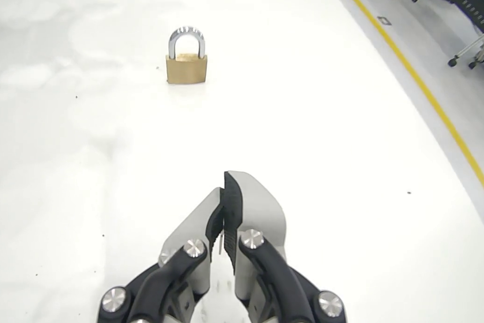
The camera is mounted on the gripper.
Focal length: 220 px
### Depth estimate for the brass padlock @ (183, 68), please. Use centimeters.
24.5

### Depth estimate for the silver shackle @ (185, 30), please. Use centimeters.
21.6

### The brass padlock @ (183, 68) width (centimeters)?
4.2

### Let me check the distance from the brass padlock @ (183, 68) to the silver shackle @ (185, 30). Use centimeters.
3.7

